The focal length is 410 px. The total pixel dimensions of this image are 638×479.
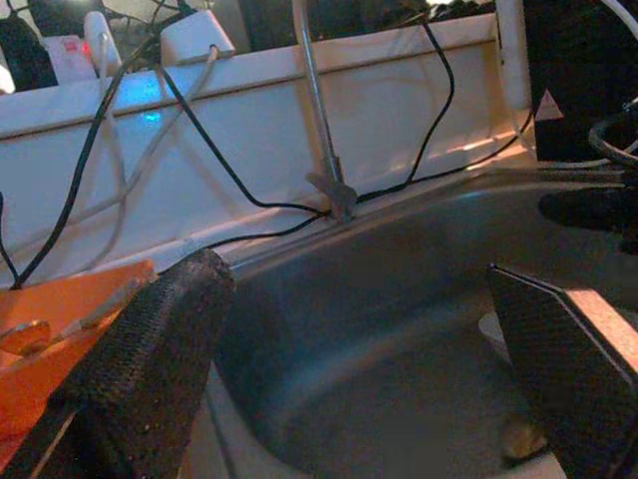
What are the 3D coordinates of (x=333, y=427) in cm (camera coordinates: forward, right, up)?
(44.3, 1.1, -20.2)

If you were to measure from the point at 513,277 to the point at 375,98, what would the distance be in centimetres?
56.0

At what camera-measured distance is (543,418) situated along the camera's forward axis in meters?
0.079

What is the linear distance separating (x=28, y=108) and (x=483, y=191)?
553 mm

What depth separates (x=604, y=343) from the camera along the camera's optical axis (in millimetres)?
65

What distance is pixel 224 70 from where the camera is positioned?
0.481 m

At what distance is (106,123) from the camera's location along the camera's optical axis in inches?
17.25

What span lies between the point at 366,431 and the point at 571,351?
401 millimetres

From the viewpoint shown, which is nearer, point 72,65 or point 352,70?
point 72,65

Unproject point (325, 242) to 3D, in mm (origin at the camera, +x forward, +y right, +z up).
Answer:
(510, 3, -1)

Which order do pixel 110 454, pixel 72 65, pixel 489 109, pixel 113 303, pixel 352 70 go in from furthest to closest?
1. pixel 489 109
2. pixel 352 70
3. pixel 72 65
4. pixel 113 303
5. pixel 110 454

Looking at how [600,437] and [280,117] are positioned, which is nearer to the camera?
[600,437]

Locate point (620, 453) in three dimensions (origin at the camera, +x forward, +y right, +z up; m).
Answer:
(0.061, 0.045, -0.032)

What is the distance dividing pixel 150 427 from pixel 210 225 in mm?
490

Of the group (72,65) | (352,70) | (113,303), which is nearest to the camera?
(113,303)

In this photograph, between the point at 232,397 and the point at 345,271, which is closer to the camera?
the point at 232,397

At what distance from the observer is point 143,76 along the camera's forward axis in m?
0.443

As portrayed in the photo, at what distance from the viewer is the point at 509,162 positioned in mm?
648

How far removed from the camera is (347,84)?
0.578 meters

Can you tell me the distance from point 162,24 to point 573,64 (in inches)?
19.80

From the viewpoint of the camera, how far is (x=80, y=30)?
1.541 feet

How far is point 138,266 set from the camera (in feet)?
1.133

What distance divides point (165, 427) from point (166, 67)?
0.470 meters
